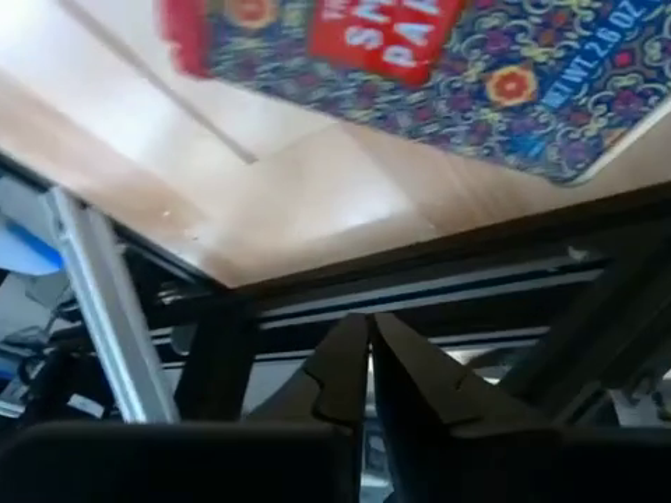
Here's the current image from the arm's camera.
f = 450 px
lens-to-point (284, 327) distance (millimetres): 263
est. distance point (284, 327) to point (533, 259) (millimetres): 146
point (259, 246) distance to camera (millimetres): 229
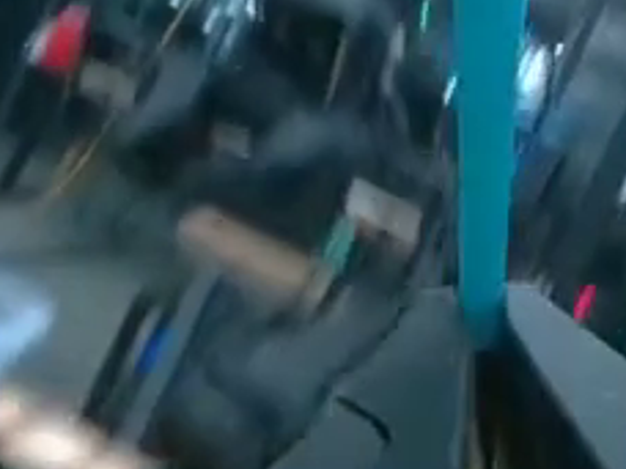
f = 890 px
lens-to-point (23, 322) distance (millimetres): 539
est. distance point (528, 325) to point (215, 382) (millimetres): 481
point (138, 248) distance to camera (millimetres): 4405
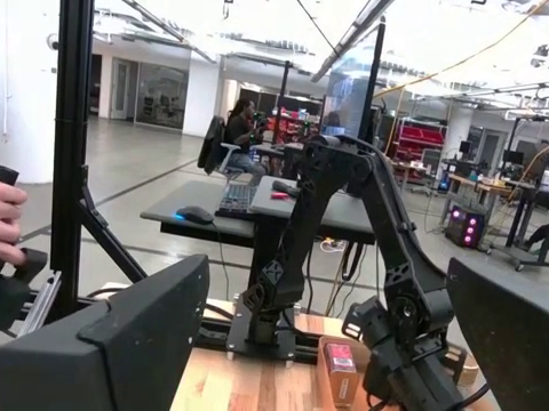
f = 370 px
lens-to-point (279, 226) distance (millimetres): 1198
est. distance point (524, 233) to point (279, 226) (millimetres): 4179
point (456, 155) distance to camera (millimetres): 4969
